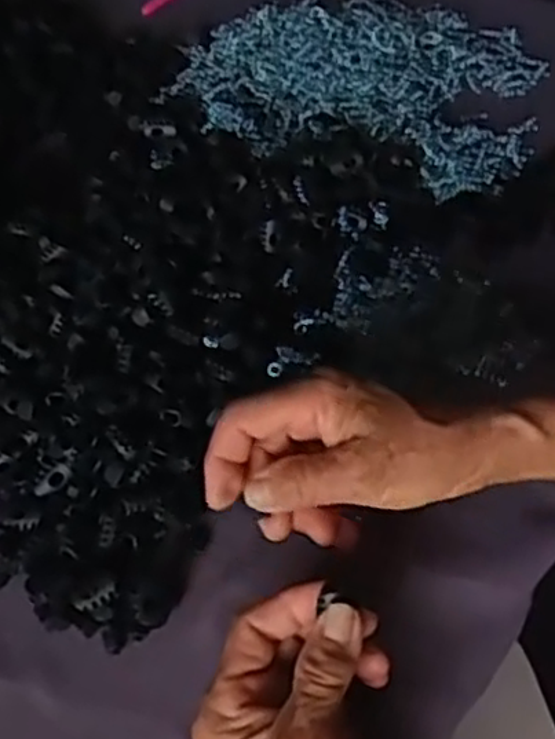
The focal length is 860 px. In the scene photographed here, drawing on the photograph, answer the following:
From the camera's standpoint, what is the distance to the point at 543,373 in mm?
474

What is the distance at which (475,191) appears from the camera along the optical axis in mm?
545

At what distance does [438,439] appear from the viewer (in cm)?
35.9

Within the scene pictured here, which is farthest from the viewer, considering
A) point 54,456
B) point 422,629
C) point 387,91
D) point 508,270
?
point 387,91

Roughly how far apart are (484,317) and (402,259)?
63mm

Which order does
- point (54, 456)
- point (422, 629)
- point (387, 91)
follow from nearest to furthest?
1. point (422, 629)
2. point (54, 456)
3. point (387, 91)

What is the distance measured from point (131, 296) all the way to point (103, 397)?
0.064m

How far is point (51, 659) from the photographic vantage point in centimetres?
41.7

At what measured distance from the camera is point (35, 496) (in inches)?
17.69

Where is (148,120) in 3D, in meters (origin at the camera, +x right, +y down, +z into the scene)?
(-0.088, -0.170, 0.579)

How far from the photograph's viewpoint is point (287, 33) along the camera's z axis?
629 mm

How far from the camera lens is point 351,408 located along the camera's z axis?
0.368 metres

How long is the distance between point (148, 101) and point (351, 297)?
0.231 meters

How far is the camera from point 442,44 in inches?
24.89

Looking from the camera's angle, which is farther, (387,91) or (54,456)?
(387,91)

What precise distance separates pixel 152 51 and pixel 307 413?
403 mm

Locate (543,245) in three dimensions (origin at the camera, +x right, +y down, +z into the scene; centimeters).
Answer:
(15.9, -7.4, 50.5)

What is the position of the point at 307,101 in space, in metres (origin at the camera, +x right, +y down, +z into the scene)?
(0.022, -0.193, 0.606)

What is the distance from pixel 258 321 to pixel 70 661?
193 millimetres

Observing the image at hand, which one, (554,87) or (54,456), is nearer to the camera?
(54,456)

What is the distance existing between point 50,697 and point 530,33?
552mm

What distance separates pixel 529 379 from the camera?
473mm

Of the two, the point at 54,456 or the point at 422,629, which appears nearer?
the point at 422,629
